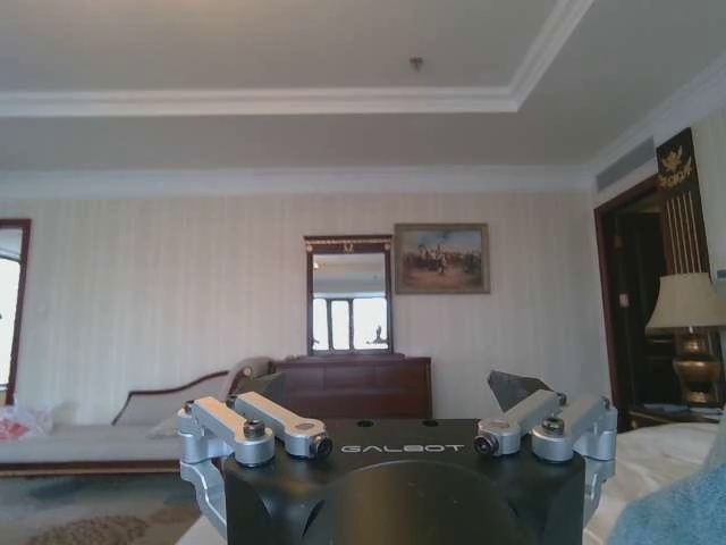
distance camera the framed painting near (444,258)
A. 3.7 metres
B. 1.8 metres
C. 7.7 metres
A.
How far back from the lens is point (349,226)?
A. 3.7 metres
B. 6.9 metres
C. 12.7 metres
A.
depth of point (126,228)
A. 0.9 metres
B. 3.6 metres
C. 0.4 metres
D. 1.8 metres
B.
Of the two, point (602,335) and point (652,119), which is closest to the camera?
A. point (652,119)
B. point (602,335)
A.
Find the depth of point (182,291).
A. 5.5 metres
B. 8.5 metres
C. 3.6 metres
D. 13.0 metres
C.
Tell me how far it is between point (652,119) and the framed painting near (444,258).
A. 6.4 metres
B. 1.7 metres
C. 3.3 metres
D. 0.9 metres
B.
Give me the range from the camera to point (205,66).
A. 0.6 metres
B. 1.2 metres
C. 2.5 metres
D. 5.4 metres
C.
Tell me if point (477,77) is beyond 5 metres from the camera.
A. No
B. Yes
A.
